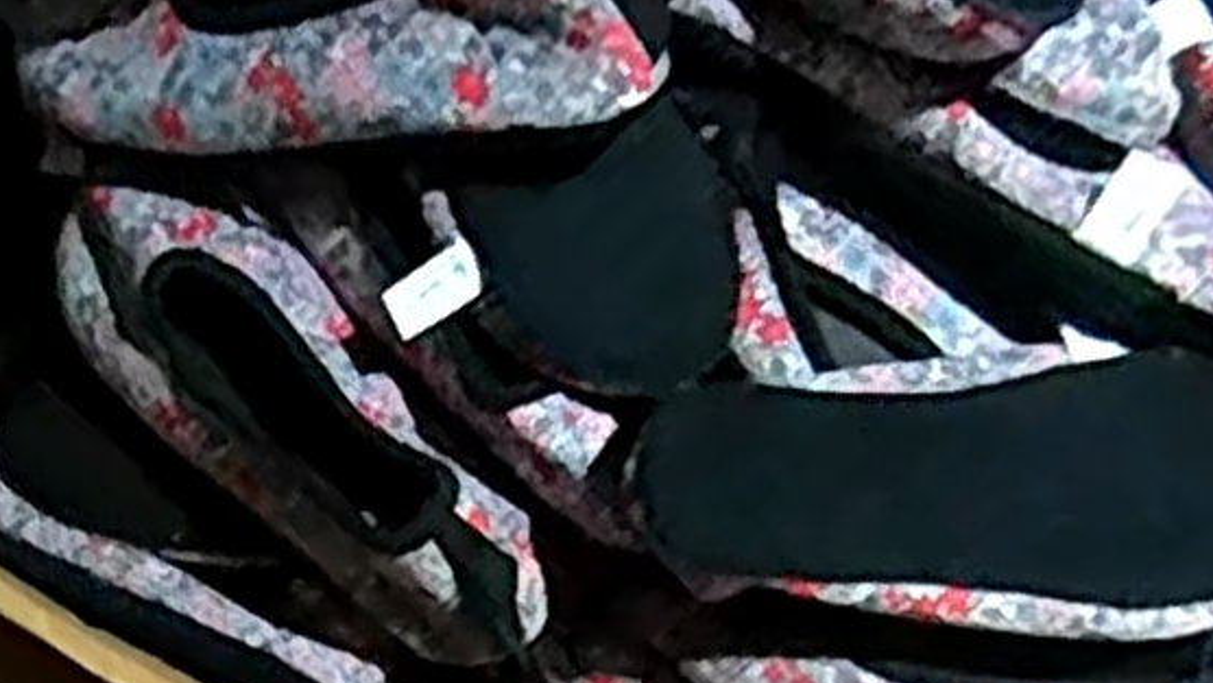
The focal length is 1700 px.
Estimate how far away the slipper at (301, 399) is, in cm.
61.9
